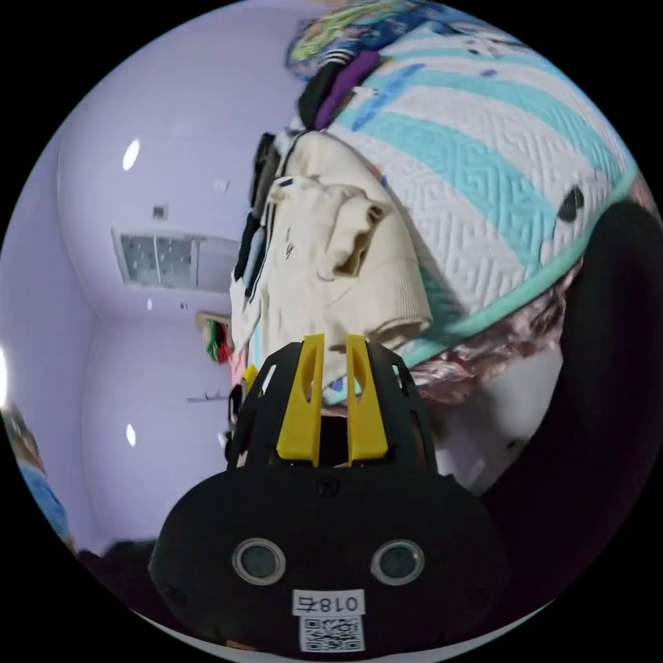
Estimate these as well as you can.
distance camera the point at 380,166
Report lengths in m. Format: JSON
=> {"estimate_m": 0.219}
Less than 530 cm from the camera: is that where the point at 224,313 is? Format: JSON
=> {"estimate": true}
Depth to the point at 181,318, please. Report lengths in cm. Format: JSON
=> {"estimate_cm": 245.5}
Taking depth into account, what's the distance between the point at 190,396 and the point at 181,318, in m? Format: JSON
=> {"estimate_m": 1.175}
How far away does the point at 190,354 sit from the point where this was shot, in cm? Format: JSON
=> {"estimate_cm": 244.1}
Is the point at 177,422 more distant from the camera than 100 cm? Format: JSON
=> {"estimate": true}
